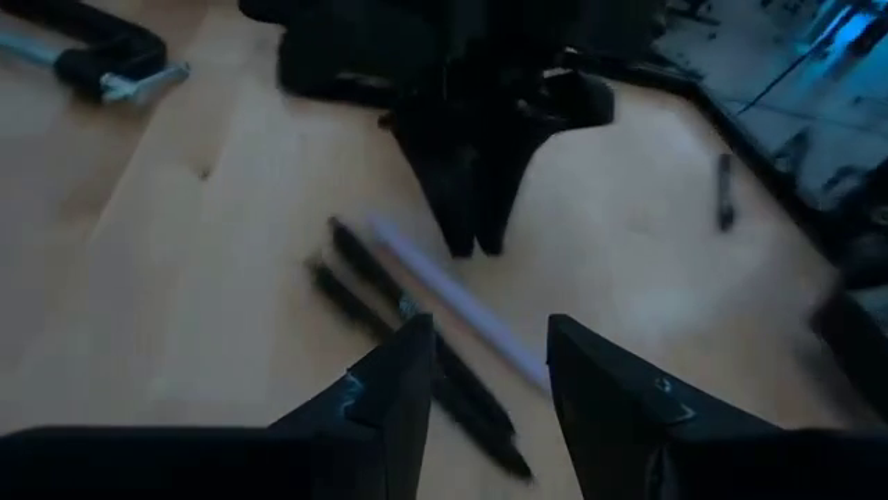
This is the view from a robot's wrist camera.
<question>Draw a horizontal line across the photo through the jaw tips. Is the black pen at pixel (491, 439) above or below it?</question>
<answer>below</answer>
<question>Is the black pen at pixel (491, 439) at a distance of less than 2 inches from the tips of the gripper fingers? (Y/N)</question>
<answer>N</answer>
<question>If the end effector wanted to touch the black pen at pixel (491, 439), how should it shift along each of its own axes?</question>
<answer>right: 0.3 inches, then down: 3.5 inches, then forward: 2.3 inches</answer>
